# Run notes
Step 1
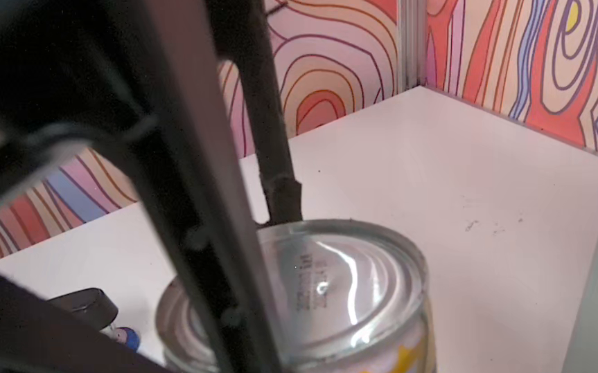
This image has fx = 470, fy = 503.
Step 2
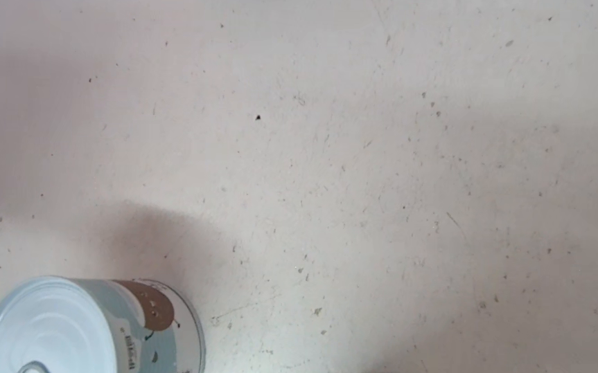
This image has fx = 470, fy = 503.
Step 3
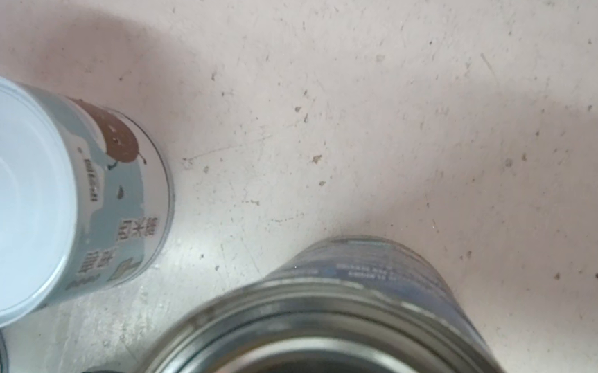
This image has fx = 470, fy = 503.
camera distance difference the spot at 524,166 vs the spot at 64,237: 2.9 cm
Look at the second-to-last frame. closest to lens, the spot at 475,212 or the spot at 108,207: The spot at 475,212
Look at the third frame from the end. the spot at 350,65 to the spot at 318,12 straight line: 10.2 cm
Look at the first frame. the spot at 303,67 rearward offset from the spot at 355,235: 61.2 cm
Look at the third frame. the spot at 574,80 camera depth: 17.2 cm
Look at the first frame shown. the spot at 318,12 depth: 71.8 cm
